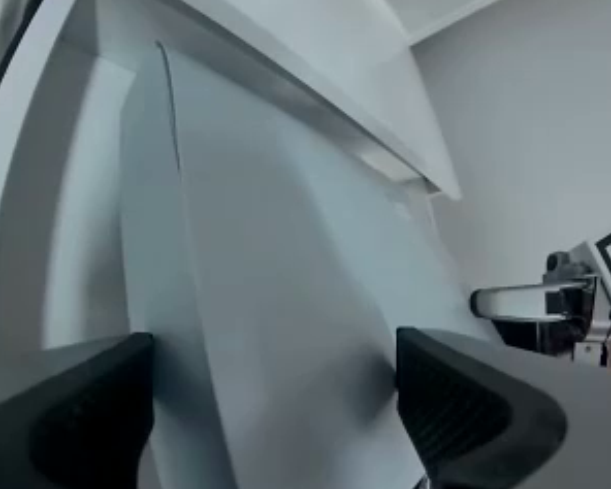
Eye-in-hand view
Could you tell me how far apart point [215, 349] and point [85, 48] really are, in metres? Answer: ~0.248 m.
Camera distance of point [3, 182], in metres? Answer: ~0.086 m.
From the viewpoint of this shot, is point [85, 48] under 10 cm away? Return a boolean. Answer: False
